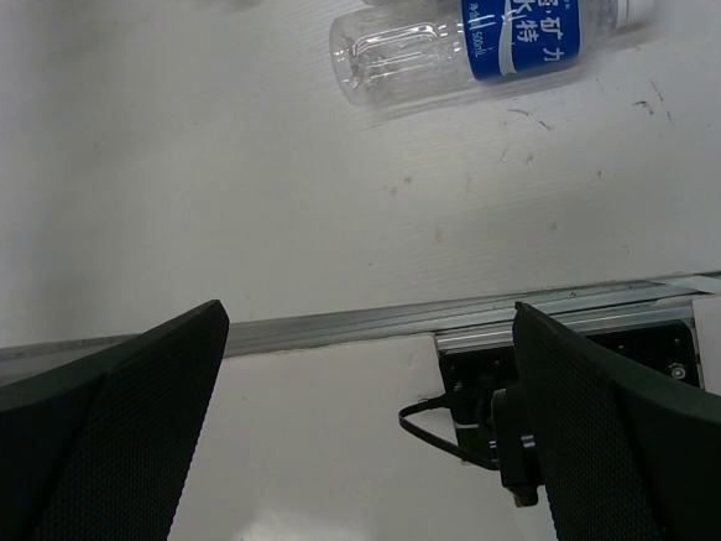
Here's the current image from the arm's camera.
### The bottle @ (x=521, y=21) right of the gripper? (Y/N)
Y

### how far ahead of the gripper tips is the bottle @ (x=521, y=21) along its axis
21.7 centimeters

